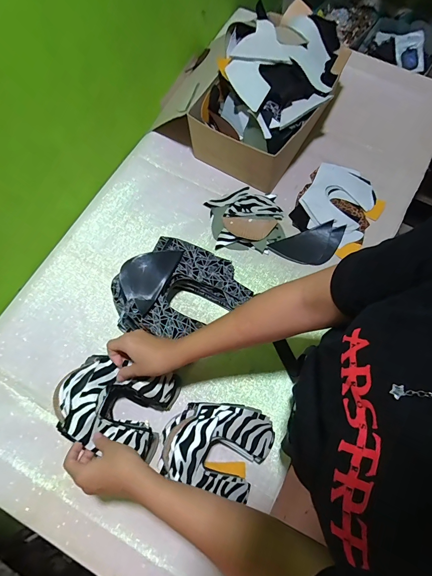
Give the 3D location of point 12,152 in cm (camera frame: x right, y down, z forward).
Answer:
(-32.6, -21.4, 56.3)

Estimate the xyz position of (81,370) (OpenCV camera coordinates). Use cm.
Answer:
(-20.7, 13.2, 50.5)

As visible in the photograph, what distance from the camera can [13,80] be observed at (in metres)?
0.529

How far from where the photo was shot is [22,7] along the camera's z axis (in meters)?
0.495

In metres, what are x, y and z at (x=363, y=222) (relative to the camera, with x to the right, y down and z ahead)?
(0.308, -0.131, 0.649)

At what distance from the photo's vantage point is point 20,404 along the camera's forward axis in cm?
57.7

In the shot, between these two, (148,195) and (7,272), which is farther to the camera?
(148,195)

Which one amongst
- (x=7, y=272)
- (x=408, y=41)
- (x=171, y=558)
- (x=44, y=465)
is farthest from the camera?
(x=408, y=41)

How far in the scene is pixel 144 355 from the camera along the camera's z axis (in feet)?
1.552

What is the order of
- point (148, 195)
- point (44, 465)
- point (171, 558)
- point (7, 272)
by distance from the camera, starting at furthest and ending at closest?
point (148, 195), point (7, 272), point (44, 465), point (171, 558)

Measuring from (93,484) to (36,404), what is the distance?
0.237m

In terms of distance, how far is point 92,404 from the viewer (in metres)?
0.485

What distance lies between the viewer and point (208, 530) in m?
0.336

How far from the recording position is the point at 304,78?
628 millimetres

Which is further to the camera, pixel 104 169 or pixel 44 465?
pixel 104 169

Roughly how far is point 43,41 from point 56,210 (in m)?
0.265

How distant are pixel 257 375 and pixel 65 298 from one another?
403 mm

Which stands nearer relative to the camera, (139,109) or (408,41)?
(139,109)

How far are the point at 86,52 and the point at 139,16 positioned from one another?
0.412 ft

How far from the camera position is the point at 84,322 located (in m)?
0.631

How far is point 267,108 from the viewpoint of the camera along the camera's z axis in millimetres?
647

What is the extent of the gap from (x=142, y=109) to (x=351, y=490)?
0.807 meters

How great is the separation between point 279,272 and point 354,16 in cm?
81.0
